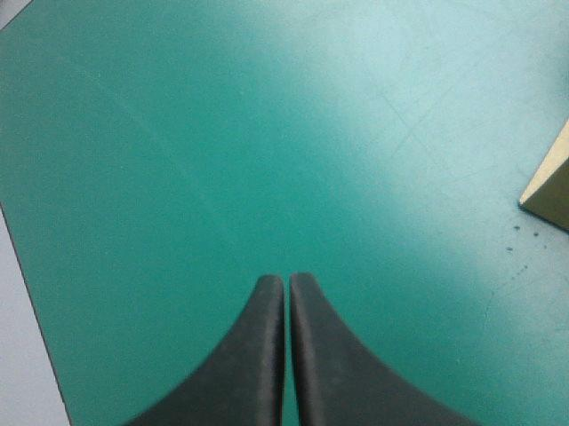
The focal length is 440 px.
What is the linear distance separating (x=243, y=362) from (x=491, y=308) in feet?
0.765

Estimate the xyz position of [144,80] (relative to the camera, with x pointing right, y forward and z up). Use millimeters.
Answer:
(-124, 399, 101)

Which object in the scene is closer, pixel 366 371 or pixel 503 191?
pixel 366 371

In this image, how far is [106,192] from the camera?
0.392 meters

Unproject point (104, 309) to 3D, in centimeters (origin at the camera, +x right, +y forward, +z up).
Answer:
(-14.8, 37.0, -9.9)

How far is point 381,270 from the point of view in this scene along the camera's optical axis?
0.291 metres

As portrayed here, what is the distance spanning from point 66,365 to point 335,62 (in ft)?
1.094

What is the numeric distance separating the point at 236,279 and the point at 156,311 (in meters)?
0.075

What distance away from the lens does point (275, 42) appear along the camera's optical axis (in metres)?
0.353

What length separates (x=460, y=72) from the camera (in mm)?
294

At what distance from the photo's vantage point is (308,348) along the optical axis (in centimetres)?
8.1

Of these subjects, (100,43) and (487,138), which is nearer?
(487,138)

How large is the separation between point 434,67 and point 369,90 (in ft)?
0.149

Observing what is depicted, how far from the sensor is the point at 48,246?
1.334ft

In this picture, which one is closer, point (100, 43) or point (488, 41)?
point (488, 41)

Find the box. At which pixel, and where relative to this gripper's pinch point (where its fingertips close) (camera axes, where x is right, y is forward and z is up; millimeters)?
(551, 186), offset (149, 127, 34)

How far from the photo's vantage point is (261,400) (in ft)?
0.211

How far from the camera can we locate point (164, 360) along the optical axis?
0.341m
